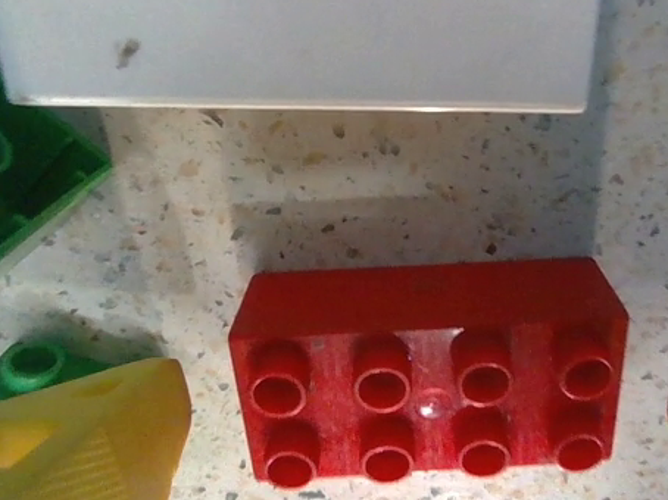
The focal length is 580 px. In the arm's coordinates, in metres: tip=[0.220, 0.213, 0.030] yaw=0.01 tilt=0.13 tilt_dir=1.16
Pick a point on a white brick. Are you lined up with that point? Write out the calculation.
White brick: at (293, 13)
Going straight down, the gripper lands at: (427, 380)
Gap right in the image ≈ -0.014 m
Gap up in the image ≈ 0.059 m
Image right, in the arm's axes = (cos(yaw), sin(yaw)) = (cos(0.01), sin(0.01)) = (1.000, 0.010)
Image up, in the arm's axes = (-sin(yaw), cos(yaw)) = (-0.010, 1.000)
Move = gap right · image right + gap up · image up = -0.014 · (1.000, 0.010) + 0.059 · (-0.010, 1.000) = (-0.015, 0.059) m
Goal = tip + move = (0.220, 0.213) + (-0.015, 0.059) = (0.205, 0.272) m
Length of the move = √((-0.015)² + 0.059²) = 0.061 m
Lined up (within 0.02 m)? 0.061 ≥ 0.02, so no
